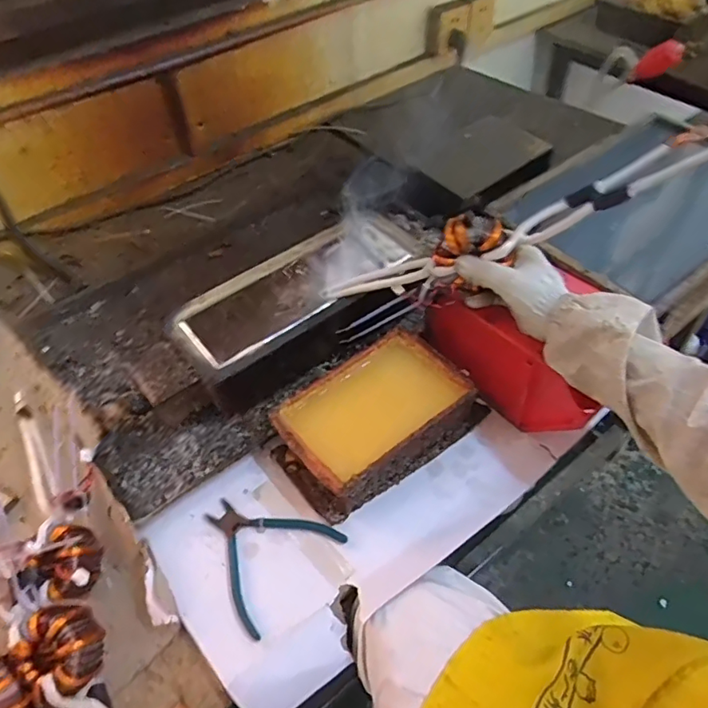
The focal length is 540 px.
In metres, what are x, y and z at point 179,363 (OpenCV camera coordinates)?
(-0.202, 0.012, 0.631)

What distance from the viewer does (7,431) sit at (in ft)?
2.21

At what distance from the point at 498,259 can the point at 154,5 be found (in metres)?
0.77

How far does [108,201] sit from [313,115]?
445mm

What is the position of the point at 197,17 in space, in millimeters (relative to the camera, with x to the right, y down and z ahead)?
(-268, -577, 962)

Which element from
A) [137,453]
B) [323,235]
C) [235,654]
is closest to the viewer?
[235,654]

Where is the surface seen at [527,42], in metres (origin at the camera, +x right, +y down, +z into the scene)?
(0.432, -0.773, 1.368)

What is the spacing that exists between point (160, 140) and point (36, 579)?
0.78 metres

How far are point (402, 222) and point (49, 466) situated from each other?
21.22 inches

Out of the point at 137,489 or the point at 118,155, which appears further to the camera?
the point at 118,155

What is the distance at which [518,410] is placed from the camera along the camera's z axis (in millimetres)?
622

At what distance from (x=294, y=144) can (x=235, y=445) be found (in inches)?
28.43

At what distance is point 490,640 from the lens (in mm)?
451

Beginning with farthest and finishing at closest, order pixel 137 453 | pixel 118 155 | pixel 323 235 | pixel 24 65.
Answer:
pixel 118 155 → pixel 24 65 → pixel 323 235 → pixel 137 453

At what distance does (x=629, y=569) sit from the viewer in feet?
4.18

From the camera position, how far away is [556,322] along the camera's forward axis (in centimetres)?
52.4

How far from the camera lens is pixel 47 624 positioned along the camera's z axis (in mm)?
473

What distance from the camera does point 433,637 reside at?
0.46 m

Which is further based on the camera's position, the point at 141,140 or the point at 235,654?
the point at 141,140

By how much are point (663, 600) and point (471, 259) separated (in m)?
1.12

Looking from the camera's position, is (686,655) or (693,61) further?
(693,61)

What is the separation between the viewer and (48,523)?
0.55 m

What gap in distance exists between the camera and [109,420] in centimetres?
63.3
